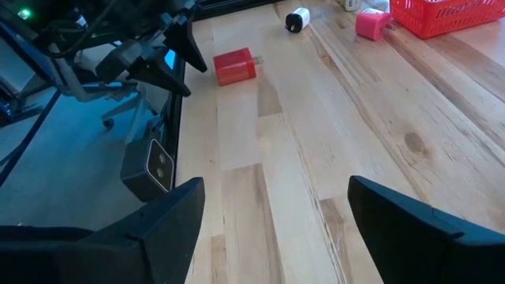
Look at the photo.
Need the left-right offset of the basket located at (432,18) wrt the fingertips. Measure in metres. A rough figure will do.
Approximately 0.23 metres right.
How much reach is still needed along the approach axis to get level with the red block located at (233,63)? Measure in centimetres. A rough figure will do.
Looks like 28 centimetres.
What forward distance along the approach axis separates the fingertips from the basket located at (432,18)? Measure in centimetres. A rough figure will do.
Around 29 centimetres forward.
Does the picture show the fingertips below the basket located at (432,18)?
Yes.
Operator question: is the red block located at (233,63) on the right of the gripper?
No.
